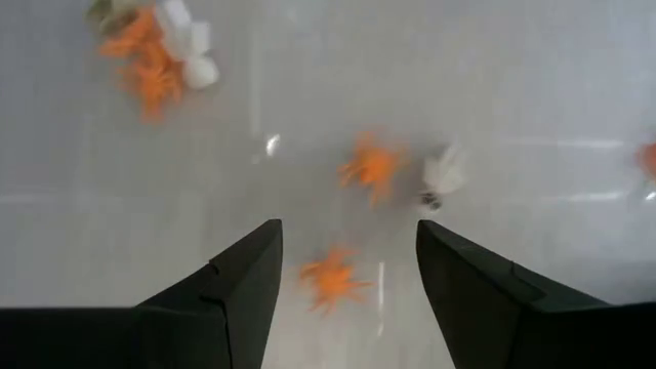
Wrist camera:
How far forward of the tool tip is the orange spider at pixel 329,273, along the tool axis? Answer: around 0.03 m
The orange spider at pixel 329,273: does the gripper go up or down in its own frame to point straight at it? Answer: down
